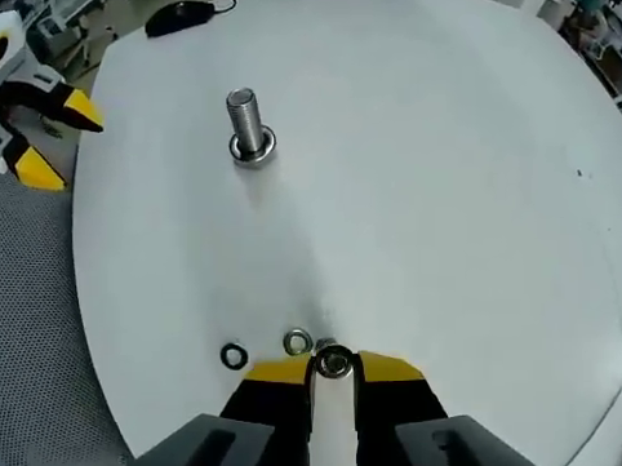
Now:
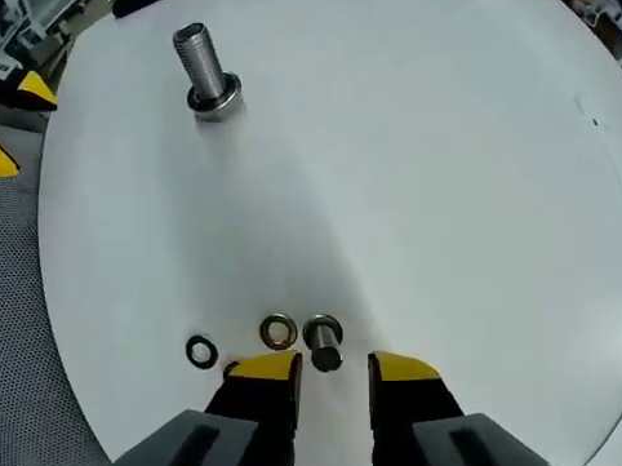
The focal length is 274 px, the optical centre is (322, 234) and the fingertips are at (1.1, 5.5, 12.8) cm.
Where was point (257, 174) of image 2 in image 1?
[286, 219]
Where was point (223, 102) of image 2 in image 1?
[261, 155]
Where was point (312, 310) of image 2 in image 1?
[325, 329]
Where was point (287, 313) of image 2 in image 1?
[305, 329]
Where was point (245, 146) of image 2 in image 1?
[277, 192]
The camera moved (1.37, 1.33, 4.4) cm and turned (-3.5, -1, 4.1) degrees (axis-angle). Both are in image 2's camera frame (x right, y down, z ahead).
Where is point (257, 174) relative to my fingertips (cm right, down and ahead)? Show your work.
Match in image 1: (286, 219)
Lens distortion: small
Without the rotation = (286, 219) rotated by (3.5, 1, -4.1) degrees = (289, 205)
Disparity in x = 289 - 257 = 32 px
Pixels from centre = 289 - 322 = -33 px
Depth = (focal length * move right - pixels from centre * move ahead) / disparity = (274 * 1.37 - (-33) * 4.4) / 32 = (375.38 - (-145.2)) / 32 = 520.58 / 32 = 16.3 cm
Right of the camera: about -4.0 cm
Down from the camera: about -3.7 cm
Offset = (right, down, depth) - fingertips = (-4.0, -3.7, 16.3) - (1.1, 5.5, 12.8) = (-5.1, -9.2, 3.5) cm
Between the fingers? no
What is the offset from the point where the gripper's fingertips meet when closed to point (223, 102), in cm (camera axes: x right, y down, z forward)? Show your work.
Match in image 1: (261, 155)
Lens distortion: too large to triangulate
Depth by eye: about 14.4 cm
Right of the camera: about -6.0 cm
Down from the camera: about -8.0 cm
Offset = (right, down, depth) - fingertips = (-6.0, -8.0, 14.4) - (1.1, 5.5, 12.8) = (-7.1, -13.5, 1.6) cm
Between the fingers? no
